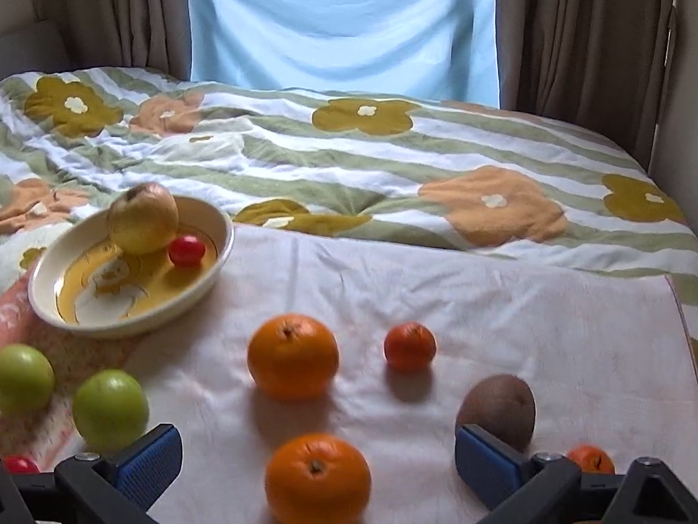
<question>Pick the bigger one in real life: the small tangerine or the large orange @ (317, 484).</question>
<answer>The large orange.</answer>
<question>Which horizontal direction in the frame leads the small tangerine to the white cloth @ (558, 337)?</question>
<answer>Right.</answer>
<question>For the large orange @ (317, 484) to reach the white cloth @ (558, 337), which depth direction relative to the camera is needed: farther or closer?</question>
<answer>Farther.</answer>
<question>which way must the kiwi travel sideways to end up centred in the photo?</question>
<answer>Left.</answer>
